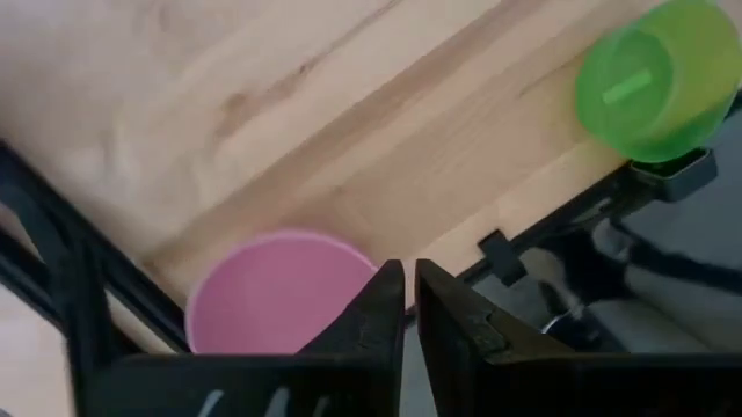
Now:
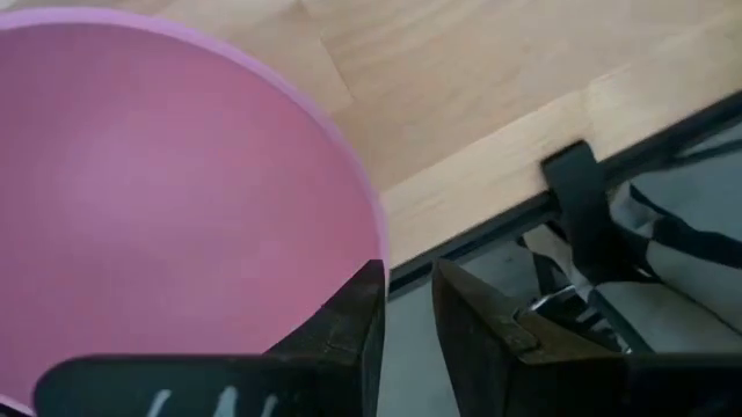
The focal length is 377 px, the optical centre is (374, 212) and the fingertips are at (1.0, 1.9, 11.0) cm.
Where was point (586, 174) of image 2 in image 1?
[503, 248]
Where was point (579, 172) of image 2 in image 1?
[499, 247]
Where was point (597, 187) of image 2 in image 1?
[511, 254]
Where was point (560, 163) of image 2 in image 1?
[488, 243]
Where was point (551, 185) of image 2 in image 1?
[486, 255]
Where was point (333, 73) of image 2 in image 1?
[359, 216]
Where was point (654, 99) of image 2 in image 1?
[534, 203]
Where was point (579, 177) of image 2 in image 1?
[499, 250]
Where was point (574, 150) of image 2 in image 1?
[494, 235]
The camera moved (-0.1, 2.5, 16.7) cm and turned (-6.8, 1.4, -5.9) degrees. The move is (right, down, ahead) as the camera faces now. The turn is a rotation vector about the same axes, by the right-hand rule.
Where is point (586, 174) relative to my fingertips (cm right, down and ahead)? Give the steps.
In image 1: (503, 248)
Lens distortion: small
Corrected for the turn = (503, 248) rotated by (6.8, -1.4, 5.9) degrees = (490, 216)
Disparity in x = 490 - 586 = -96 px
Pixels from centre = 490 - 374 = 116 px
Depth = (focal length · move right - pixels from centre · move ahead) / disparity = (377 · (-0.1) - 116 · 16.7) / (-96) = (-37.7 - 1937.2) / (-96) = -1974.9 / (-96) = 20.6 cm
Right of the camera = (x - centre x) · depth / focal length = (586 - 374) · 20.6 / 377 = 11.6 cm
Down from the camera = (y - centre y) · depth / focal length = (174 - 212) · 20.6 / 377 = -2.1 cm
From the fingertips = (right, down, depth) - fingertips = (11.6, -2.1, 20.6) - (1.0, 1.9, 11.0) = (10.6, -4.0, 9.6) cm
Would the fingertips close on that exact spot? no
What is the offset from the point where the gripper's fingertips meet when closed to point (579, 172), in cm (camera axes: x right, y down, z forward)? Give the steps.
In image 1: (499, 247)
Lens distortion: small
Corrected for the turn = (499, 247) rotated by (6.8, -1.4, 5.9) degrees = (486, 214)
Disparity in x = 486 - 579 = -93 px
Pixels from centre = 486 - 374 = 112 px
Depth = (focal length · move right - pixels from centre · move ahead) / disparity = (377 · (-0.1) - 112 · 16.7) / (-93) = (-37.7 - 1870.4) / (-93) = -1908.1 / (-93) = 20.5 cm
Right of the camera = (x - centre x) · depth / focal length = (579 - 374) · 20.5 / 377 = 11.1 cm
Down from the camera = (y - centre y) · depth / focal length = (172 - 212) · 20.5 / 377 = -2.2 cm
From the fingertips = (right, down, depth) - fingertips = (11.1, -2.2, 20.5) - (1.0, 1.9, 11.0) = (10.1, -4.1, 9.5) cm
Would the fingertips close on that exact spot? no
